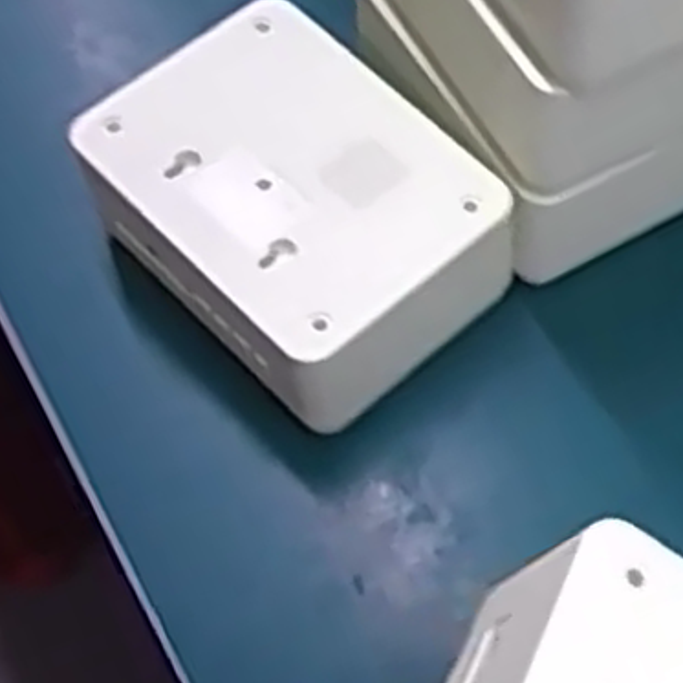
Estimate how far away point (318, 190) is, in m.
0.44
